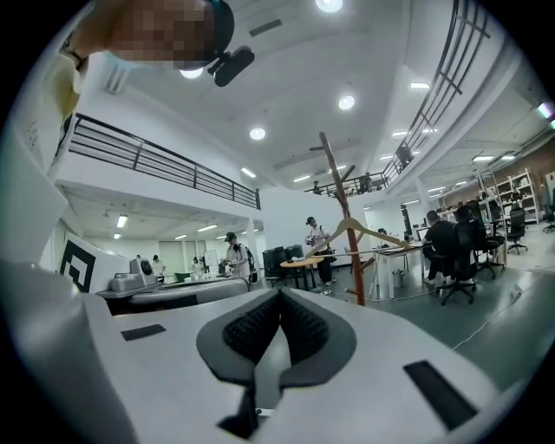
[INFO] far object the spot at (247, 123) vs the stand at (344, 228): The spot at (247, 123).
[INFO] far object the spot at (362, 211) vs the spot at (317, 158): The spot at (317, 158).
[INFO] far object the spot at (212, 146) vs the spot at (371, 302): The spot at (212, 146).
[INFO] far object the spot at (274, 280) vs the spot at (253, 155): The spot at (253, 155).
